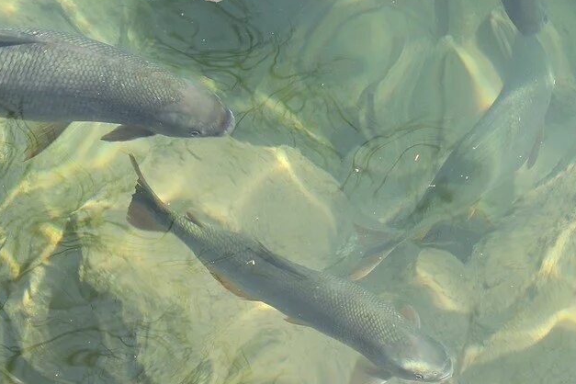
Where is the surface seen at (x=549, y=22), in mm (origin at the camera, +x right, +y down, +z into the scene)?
(2654, -1747, 6862)

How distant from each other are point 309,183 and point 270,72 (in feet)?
3.26

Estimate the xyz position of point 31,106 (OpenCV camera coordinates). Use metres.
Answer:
(-1.33, -0.44, 3.26)

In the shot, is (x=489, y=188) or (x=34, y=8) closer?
(x=34, y=8)

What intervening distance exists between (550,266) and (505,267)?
352 millimetres

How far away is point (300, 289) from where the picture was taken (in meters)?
4.09

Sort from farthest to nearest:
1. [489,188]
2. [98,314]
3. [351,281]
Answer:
1. [489,188]
2. [351,281]
3. [98,314]

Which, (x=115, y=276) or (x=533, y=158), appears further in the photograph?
(x=533, y=158)

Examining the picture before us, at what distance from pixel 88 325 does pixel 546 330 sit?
3.70 metres

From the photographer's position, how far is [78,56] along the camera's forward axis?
10.7ft

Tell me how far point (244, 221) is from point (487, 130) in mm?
2321

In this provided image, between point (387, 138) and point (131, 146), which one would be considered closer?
point (131, 146)

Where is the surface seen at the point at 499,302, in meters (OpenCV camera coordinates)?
(1.73, 0.89, 5.81)

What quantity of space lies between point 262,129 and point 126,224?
5.07ft

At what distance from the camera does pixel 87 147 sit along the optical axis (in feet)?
14.5

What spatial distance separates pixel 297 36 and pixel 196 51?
987mm

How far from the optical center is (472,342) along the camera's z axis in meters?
5.67

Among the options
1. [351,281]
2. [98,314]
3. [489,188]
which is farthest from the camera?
[489,188]

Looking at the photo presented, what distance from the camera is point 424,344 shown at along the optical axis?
4394mm

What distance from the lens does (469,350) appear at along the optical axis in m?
5.63

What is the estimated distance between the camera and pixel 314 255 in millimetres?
5046

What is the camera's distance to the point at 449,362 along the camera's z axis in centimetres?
456

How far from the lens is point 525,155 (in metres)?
6.07
